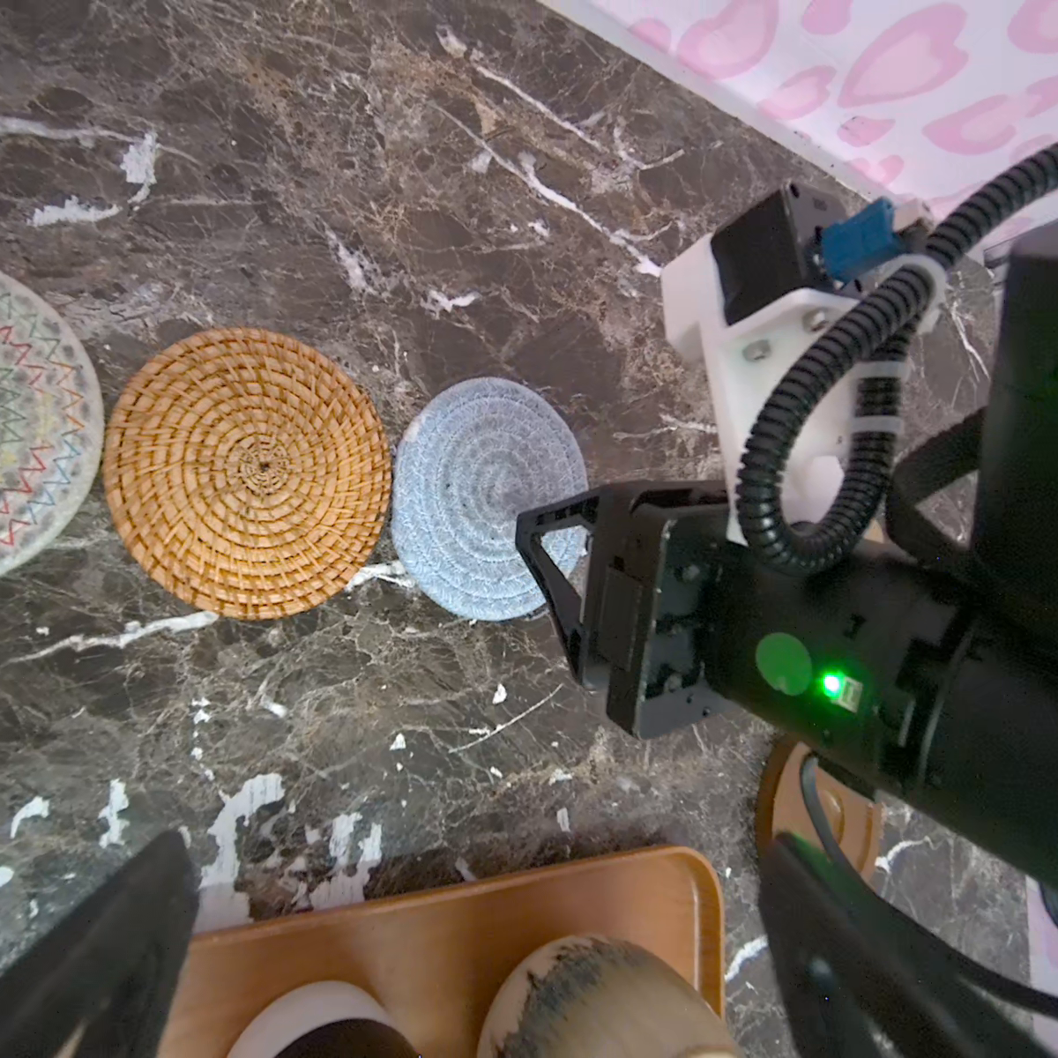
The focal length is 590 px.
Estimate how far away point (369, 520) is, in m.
0.252
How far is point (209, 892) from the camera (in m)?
0.218
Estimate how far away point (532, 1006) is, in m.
0.223
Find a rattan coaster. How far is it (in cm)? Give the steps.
Position in the image: (249, 479)
Edge pixels: (185, 599), (306, 346)
Size in the image = sqrt((306 - 185)**2 + (599 - 346)**2) = 280 px
Actual size ~ 10.4 cm
Distance from the camera = focal length * actual size / size in the image = 590 * 10.4 / 280 = 21.9 cm
